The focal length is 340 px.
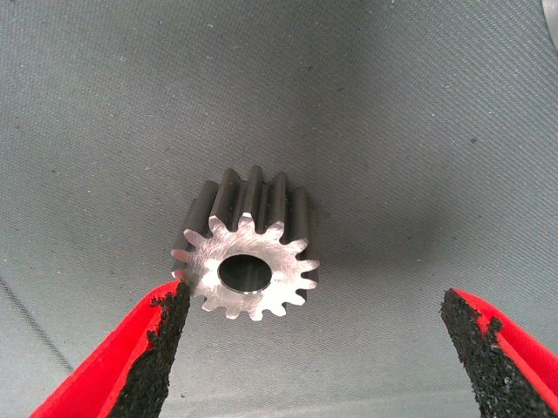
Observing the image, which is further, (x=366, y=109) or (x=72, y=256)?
(x=72, y=256)

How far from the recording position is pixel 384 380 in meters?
0.17

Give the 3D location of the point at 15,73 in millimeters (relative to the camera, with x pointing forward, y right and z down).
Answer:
(84, -67, -35)

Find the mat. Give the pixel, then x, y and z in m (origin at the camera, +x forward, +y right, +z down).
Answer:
[392,131], at (0.097, 0.031, -0.023)

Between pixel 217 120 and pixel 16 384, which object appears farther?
pixel 16 384

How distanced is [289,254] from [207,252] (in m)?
0.02

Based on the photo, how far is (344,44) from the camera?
8.4cm

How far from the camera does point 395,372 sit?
169 mm

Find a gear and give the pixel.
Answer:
(247, 256)

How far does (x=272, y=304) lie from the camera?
9.5 cm

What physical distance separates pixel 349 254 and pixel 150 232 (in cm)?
6.9

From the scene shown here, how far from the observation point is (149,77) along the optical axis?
0.281ft

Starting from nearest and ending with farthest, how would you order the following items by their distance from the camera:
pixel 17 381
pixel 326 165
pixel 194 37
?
1. pixel 194 37
2. pixel 326 165
3. pixel 17 381

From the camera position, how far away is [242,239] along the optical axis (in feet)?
0.26

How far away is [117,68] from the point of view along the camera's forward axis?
0.276 feet

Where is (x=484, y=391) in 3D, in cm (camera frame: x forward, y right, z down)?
(7.5, 4.5, 4.0)

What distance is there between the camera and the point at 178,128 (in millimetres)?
93

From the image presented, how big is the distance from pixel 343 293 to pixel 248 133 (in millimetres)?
75

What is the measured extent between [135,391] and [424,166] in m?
0.10
